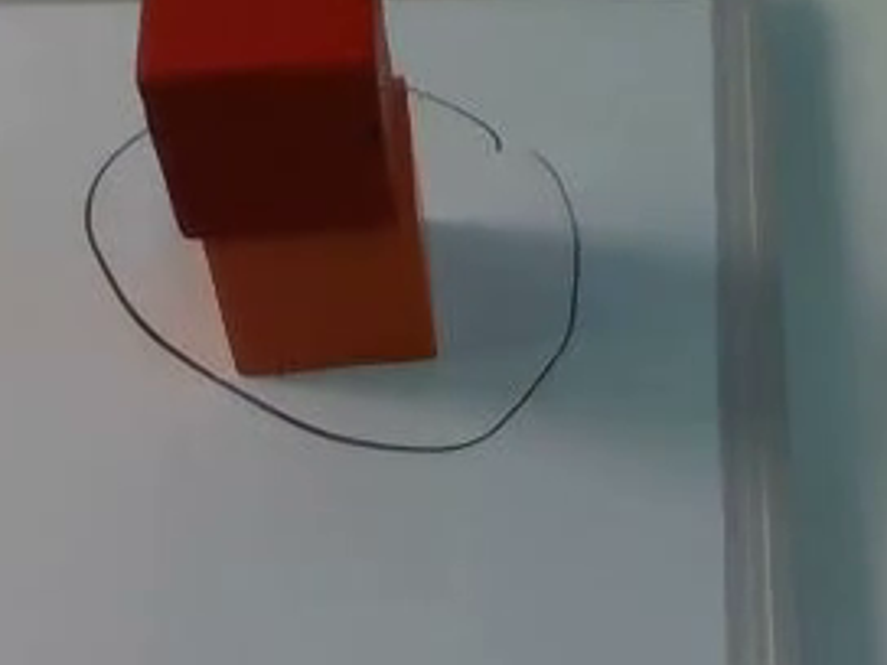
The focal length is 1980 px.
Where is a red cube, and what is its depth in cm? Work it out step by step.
Location: (259, 11)
Edge pixels: (142, 86), (386, 70)
Apparent span = √((386 − 142)² + (86 − 70)²) = 245 px
True span ≈ 4.9 cm
Depth = focal length × true span ÷ apparent span = 1980 × 4.9 ÷ 245 = 39.6 cm
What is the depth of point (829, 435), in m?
0.477
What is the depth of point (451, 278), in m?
0.508
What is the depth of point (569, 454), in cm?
46.9
